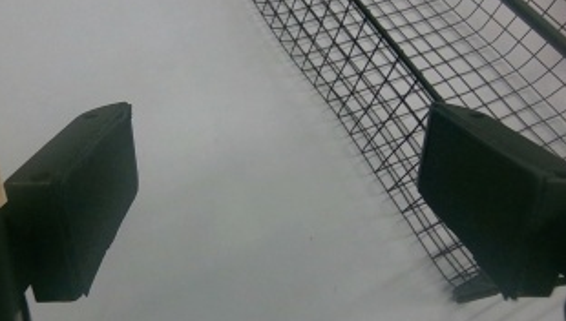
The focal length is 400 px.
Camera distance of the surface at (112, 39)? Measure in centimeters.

24.8 cm

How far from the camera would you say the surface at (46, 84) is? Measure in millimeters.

226 mm

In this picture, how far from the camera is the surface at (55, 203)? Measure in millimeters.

68 mm

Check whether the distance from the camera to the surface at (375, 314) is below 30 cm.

yes

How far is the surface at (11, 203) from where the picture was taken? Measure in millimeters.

67 mm

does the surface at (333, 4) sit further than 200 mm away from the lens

yes

